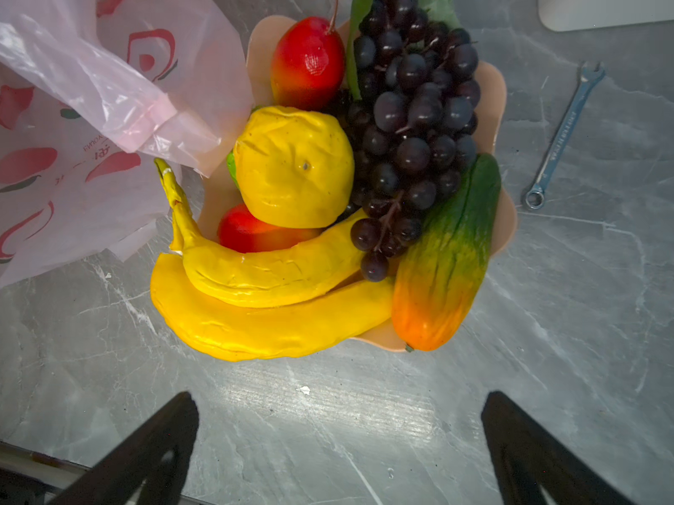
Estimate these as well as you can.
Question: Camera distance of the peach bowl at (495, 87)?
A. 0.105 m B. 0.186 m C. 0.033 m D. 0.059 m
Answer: B

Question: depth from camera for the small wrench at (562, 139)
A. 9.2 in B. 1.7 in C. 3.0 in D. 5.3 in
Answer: A

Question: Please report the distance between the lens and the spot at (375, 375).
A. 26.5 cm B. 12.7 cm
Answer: A

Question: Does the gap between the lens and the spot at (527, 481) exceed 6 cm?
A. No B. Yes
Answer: B

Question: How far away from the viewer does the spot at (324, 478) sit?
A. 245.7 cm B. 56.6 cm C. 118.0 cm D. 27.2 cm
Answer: D

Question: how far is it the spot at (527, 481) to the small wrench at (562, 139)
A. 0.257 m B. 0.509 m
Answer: A

